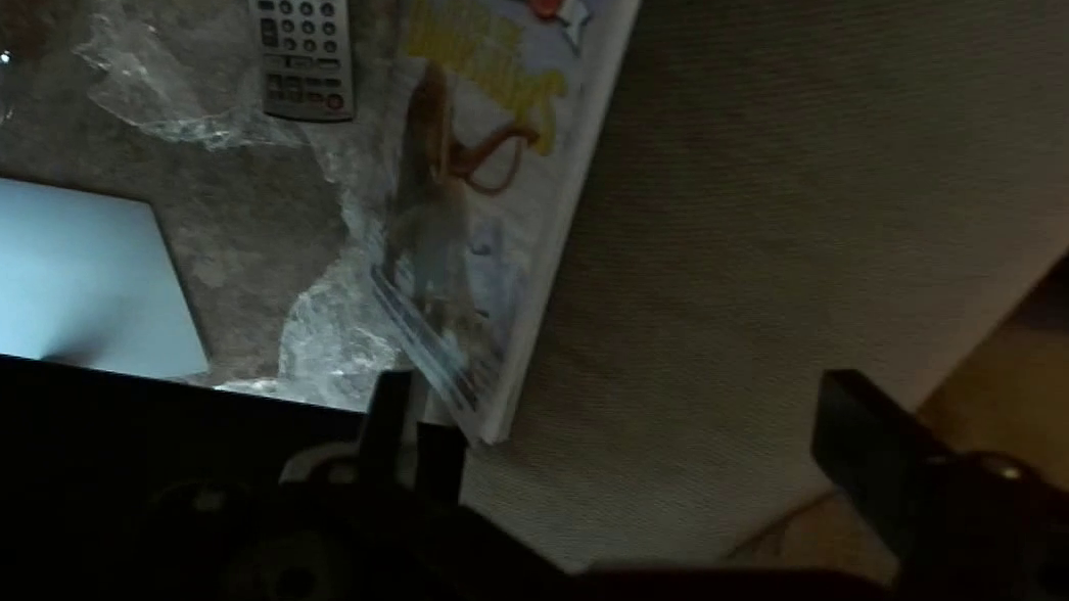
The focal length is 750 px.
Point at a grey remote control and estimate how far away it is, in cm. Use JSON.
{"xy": [300, 30], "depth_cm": 39.1}
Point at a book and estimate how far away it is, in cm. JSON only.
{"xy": [495, 173], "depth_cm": 32.7}
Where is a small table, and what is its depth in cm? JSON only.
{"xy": [260, 198], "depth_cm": 46.4}
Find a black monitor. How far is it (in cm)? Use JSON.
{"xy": [25, 500], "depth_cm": 36.8}
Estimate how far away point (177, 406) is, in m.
0.415
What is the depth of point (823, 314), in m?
0.302
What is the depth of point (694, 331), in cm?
31.4
